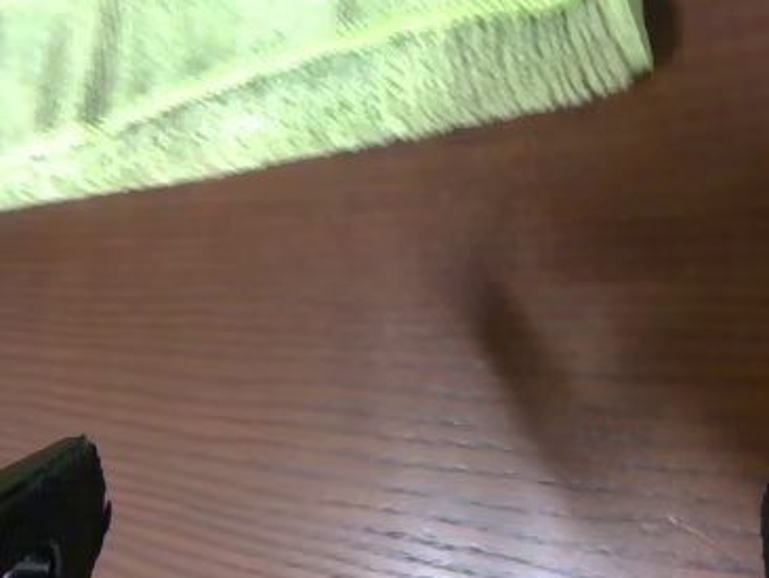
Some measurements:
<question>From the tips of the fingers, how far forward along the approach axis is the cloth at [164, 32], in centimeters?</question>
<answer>It's 11.8 cm.</answer>
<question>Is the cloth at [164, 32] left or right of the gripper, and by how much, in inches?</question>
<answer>I'd say 2.8 in left.</answer>
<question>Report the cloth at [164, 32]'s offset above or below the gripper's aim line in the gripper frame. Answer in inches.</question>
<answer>It's 1.9 in up.</answer>
